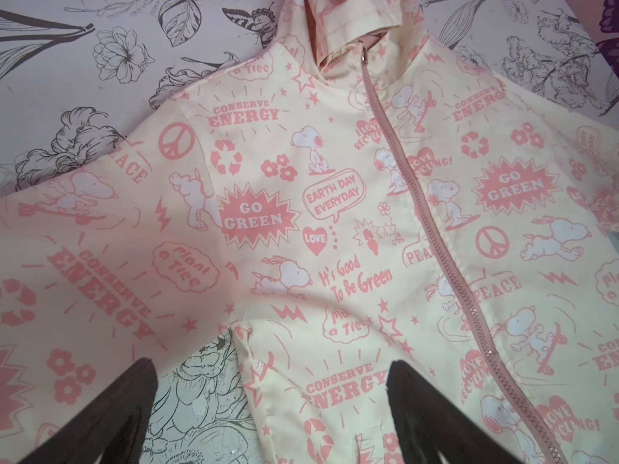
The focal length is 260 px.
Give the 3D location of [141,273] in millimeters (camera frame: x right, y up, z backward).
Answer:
(-109, -25, -154)

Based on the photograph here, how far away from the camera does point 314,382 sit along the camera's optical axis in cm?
20.0

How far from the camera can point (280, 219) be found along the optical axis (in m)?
0.229

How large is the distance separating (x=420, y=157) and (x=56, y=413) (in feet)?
1.223

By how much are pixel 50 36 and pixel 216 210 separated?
0.241m

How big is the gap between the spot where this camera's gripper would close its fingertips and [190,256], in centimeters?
11.7

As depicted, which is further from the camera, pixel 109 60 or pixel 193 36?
pixel 193 36

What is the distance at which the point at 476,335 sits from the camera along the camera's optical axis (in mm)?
276

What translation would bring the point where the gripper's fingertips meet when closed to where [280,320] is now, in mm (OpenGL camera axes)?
(-10, -13, -100)

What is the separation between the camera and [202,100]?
0.226 metres

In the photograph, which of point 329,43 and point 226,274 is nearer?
point 226,274

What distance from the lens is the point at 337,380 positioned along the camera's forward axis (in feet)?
0.694

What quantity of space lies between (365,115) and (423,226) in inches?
5.07

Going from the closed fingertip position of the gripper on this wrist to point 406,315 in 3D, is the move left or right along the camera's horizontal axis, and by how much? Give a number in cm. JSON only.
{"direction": "right", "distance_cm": 10.1}

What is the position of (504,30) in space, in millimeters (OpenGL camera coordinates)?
(302, 297, -449)

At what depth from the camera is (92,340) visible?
0.139 meters

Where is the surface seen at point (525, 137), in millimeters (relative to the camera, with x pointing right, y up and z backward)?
(242, 100, -330)

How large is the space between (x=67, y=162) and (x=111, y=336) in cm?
15.9

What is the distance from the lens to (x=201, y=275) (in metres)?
0.172

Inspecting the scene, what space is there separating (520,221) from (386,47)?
0.239 m

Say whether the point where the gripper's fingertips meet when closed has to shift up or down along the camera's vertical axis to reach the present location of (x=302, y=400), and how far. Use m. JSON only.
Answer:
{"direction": "down", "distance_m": 0.066}

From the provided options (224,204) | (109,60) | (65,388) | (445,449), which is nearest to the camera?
(445,449)

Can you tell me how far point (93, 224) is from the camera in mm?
159

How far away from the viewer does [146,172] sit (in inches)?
7.88

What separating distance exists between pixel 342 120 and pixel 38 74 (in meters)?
0.297

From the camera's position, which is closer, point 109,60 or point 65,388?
point 65,388

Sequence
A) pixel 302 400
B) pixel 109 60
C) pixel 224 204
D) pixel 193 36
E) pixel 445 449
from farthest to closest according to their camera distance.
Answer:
pixel 193 36, pixel 109 60, pixel 224 204, pixel 302 400, pixel 445 449
